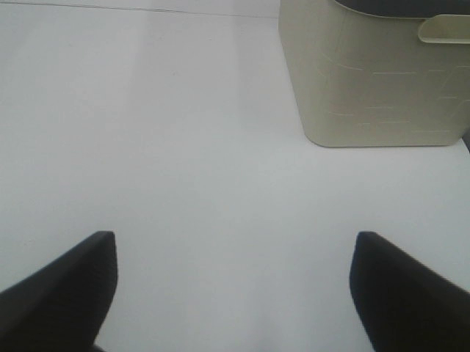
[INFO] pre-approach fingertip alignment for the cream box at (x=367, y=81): 14.8 centimeters to the right; 1.3 centimeters up.
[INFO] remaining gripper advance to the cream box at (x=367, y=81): 29.7 centimeters.
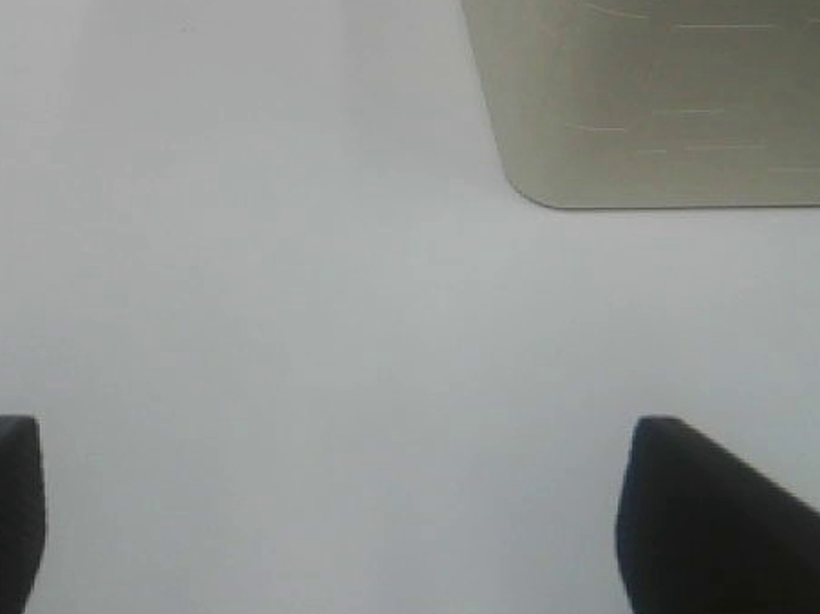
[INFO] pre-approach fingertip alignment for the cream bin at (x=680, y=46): 15.7 centimeters to the right; 1.3 centimeters up.
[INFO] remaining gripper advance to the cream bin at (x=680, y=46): 29.8 centimeters.
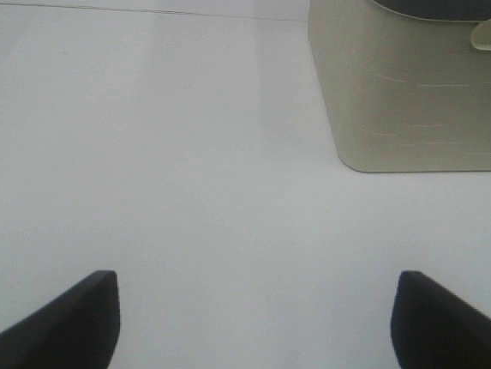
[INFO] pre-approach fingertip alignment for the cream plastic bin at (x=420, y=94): 15.6 centimeters to the right; 1.3 centimeters up.
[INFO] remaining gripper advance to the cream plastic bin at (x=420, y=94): 29.8 centimeters.
